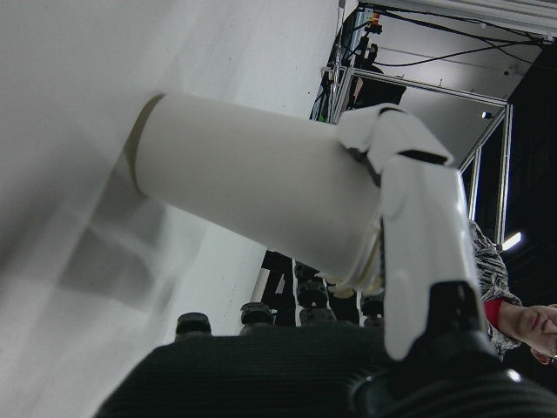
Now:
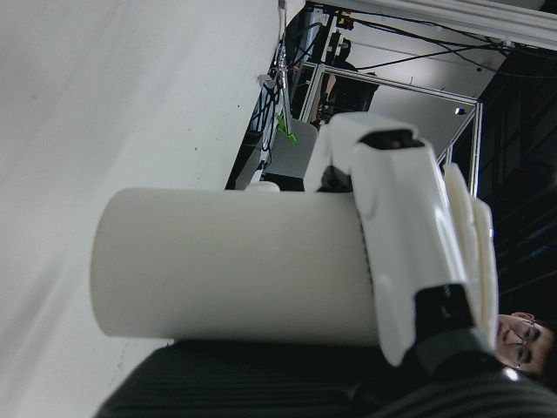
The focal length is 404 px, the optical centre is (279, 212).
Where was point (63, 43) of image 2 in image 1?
[242, 23]
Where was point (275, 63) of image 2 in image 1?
[332, 57]
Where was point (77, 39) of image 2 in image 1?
[247, 21]
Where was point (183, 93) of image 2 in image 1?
[283, 74]
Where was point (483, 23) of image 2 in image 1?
[526, 19]
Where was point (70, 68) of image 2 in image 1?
[242, 42]
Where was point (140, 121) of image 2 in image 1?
[263, 92]
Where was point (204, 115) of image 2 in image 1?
[291, 96]
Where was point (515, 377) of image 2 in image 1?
on the gripper
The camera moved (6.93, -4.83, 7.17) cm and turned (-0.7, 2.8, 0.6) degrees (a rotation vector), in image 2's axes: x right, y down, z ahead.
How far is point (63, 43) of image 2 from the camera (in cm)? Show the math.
Match in image 1: (242, 23)
Lens distortion: small
Without the rotation = (242, 23) rotated by (0.7, -2.8, -0.6) degrees = (220, 16)
Disparity in x = 220 - 63 = 157 px
Pixels from centre = 220 - 279 = -59 px
Depth = (focal length · move right - pixels from centre · move ahead) / disparity = (404 · 6.93 - (-59) · 7.17) / 157 = (2799.72 - (-423.03)) / 157 = 3222.75 / 157 = 20.5 cm
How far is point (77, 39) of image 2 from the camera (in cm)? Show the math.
Match in image 1: (247, 21)
Lens distortion: small
Without the rotation = (247, 21) rotated by (0.7, -2.8, -0.6) degrees = (225, 14)
Disparity in x = 225 - 77 = 148 px
Pixels from centre = 225 - 279 = -54 px
Depth = (focal length · move right - pixels from centre · move ahead) / disparity = (404 · 6.93 - (-54) · 7.17) / 148 = (2799.72 - (-387.18)) / 148 = 3186.9 / 148 = 21.5 cm
